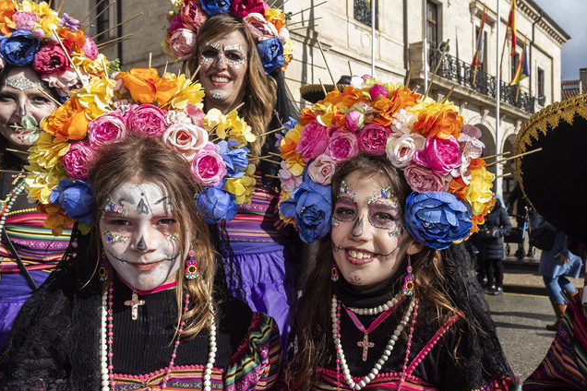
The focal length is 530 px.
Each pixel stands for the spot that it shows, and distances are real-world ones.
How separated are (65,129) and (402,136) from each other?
1134 mm

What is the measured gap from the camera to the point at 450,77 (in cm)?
1852

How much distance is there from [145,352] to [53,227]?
537 mm

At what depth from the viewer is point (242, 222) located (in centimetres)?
252

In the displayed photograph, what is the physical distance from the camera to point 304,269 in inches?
97.1

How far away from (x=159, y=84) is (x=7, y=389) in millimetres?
1063

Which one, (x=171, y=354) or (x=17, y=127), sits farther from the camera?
(x=17, y=127)

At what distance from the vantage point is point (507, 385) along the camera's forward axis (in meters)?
1.76

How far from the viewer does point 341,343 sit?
1933mm

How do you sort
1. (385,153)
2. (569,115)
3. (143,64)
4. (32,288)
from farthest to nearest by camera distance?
(143,64) > (32,288) > (385,153) > (569,115)

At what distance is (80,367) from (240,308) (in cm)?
54

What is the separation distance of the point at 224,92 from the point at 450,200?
1.51m

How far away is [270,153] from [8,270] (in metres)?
1.22

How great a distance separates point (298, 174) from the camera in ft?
6.77

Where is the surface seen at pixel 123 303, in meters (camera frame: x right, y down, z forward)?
(-0.57, 0.38, 1.93)

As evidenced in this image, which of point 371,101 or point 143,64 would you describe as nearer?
point 371,101

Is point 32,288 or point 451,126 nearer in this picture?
point 451,126

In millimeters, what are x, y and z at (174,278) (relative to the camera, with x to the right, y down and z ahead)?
(-397, 288, 1916)

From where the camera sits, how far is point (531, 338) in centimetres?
589

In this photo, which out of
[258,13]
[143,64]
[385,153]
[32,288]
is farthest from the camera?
[143,64]

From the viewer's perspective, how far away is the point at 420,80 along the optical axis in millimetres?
15789

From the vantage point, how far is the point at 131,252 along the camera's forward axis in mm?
1801

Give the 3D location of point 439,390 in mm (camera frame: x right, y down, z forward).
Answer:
(520, 690, 1799)
